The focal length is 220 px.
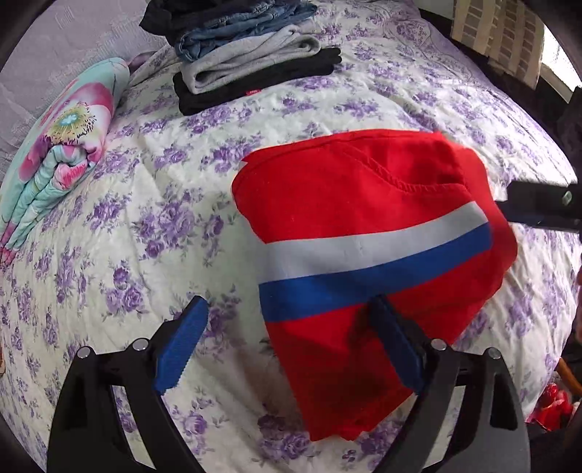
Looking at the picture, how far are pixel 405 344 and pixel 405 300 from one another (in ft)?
0.130

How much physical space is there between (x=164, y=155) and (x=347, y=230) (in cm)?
22.6

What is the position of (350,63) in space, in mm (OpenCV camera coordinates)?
(118, -333, 314)

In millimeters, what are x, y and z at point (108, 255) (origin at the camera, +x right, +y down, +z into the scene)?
(-171, 15, 162)

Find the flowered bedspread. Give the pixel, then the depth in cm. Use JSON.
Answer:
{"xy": [109, 233], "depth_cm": 17.3}

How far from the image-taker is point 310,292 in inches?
4.24

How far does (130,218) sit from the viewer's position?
184 mm

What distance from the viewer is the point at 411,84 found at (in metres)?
0.277

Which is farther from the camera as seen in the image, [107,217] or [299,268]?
[107,217]

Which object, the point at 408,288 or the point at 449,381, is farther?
the point at 408,288

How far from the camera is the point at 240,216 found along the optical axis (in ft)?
0.590

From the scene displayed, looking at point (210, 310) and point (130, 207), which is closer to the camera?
point (210, 310)

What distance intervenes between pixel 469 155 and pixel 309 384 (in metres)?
0.203

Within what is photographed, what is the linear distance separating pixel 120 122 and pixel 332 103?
0.373 m

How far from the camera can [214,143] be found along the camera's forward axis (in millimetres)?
223

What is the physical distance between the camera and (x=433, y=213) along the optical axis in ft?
0.387

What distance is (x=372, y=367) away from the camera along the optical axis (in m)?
0.094

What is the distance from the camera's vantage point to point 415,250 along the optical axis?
0.111 m

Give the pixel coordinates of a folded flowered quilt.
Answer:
[62, 145]
